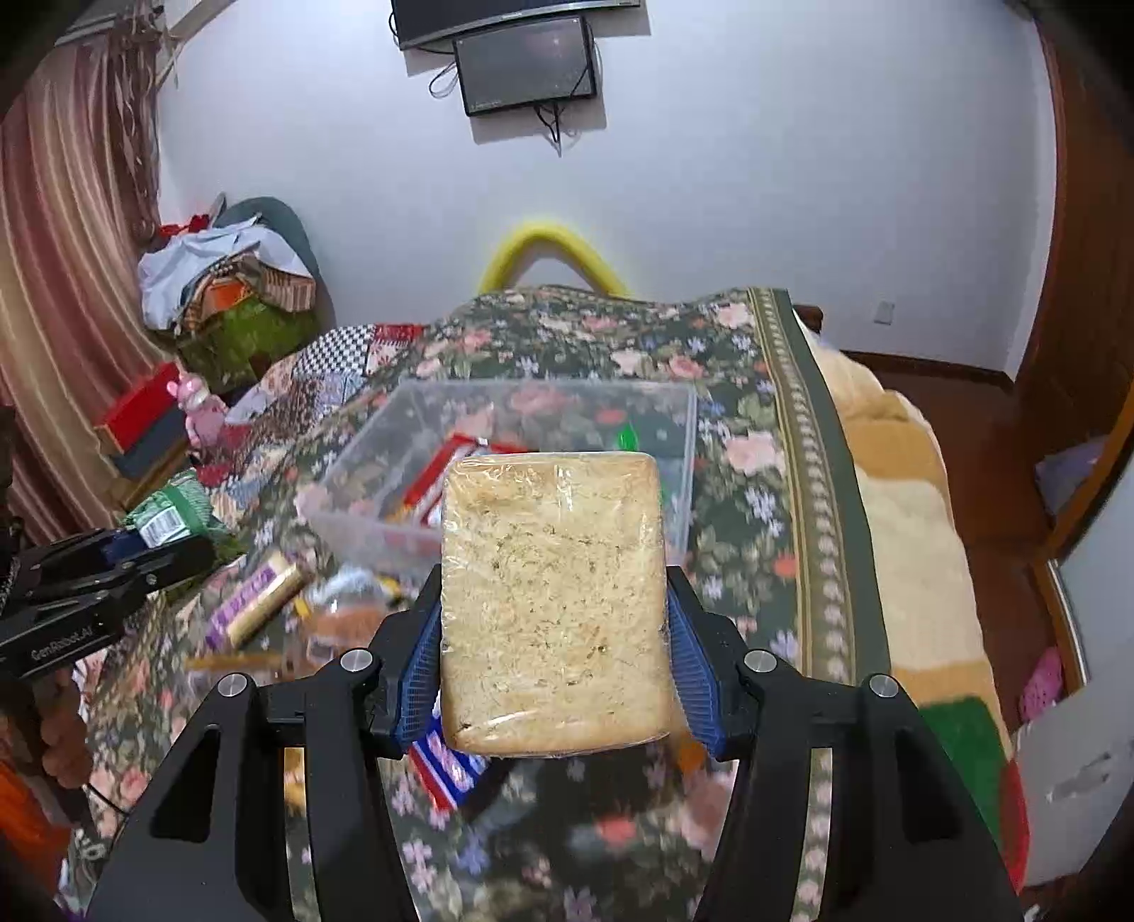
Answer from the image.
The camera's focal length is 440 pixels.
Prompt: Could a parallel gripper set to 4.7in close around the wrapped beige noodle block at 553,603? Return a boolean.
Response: True

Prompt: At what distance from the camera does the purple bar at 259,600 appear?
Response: It's about 29.0cm away.

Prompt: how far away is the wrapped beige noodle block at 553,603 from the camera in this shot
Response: The camera is 9.4cm from the wrapped beige noodle block at 553,603.

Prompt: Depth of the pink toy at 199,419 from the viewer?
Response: Estimated at 79.4cm.

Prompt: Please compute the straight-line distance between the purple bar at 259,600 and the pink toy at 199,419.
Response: approx 82.6cm

